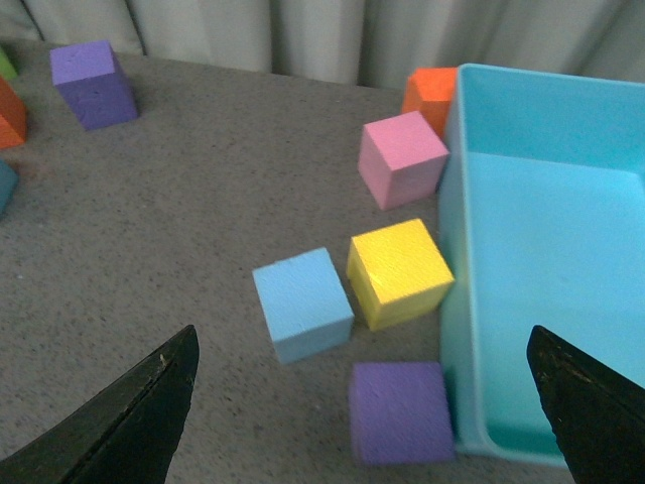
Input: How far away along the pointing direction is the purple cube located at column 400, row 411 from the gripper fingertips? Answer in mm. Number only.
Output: 88
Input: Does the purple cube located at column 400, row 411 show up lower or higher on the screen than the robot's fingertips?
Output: lower
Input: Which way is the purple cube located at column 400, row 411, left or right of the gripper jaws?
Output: right
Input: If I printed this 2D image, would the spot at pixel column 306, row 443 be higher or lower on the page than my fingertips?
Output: lower
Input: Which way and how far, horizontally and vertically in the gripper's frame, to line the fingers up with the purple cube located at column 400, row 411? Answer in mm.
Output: 40 right, 143 down
